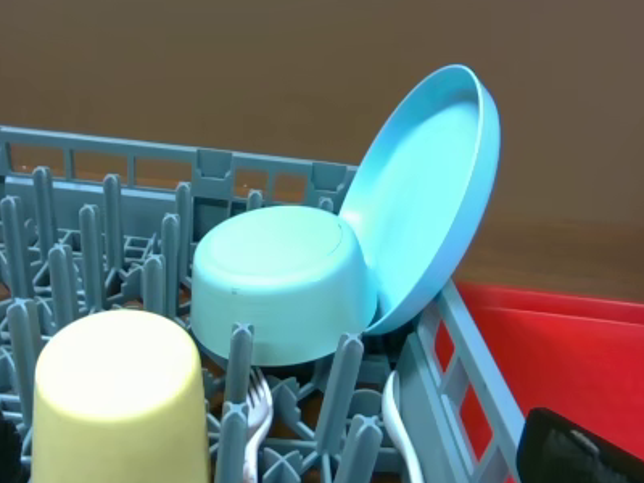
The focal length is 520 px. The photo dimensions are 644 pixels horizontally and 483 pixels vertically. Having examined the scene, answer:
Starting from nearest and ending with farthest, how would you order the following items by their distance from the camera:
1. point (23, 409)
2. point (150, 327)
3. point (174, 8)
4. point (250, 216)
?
point (150, 327), point (23, 409), point (250, 216), point (174, 8)

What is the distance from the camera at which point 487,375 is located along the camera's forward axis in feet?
0.755

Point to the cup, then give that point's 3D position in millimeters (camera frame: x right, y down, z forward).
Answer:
[121, 419], at (-64, 56, 159)

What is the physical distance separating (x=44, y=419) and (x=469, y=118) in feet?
0.924

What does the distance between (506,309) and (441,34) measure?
0.975 ft

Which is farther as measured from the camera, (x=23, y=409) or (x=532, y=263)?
(x=532, y=263)

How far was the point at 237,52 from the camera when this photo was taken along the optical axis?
1.826ft

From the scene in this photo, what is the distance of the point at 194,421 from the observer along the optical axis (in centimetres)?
18.1

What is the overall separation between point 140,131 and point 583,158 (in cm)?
52.6

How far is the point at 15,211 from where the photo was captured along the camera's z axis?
0.315 meters

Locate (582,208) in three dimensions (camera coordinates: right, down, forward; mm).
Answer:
(325, -41, 692)

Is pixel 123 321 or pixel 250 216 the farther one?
pixel 250 216

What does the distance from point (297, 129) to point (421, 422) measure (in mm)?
404

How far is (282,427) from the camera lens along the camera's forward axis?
0.298 metres

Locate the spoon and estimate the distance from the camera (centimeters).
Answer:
[401,445], 27.0 centimeters

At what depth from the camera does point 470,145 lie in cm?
31.7

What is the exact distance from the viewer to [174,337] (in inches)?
7.53

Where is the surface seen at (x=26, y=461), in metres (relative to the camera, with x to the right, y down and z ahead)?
(-0.143, 0.106, 0.236)

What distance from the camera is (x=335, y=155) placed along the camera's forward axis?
62.5 centimetres
